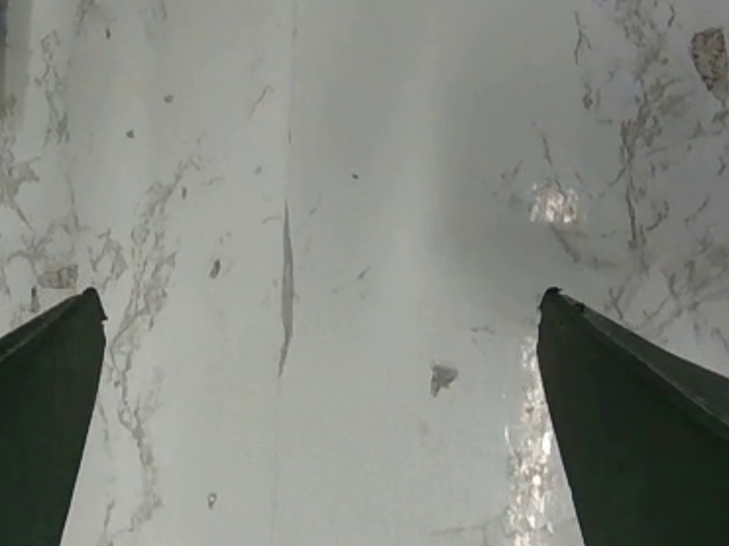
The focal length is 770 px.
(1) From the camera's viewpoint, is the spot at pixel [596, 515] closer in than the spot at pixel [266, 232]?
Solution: Yes
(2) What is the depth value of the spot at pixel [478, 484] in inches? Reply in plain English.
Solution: Roughly 8.1 inches.
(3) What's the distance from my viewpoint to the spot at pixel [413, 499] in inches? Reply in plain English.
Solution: Close to 8.5 inches.
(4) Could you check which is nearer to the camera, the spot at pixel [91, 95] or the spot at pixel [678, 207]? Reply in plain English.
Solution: It's the spot at pixel [678, 207].
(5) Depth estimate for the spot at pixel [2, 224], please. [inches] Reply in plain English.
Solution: Maybe 12.4 inches.
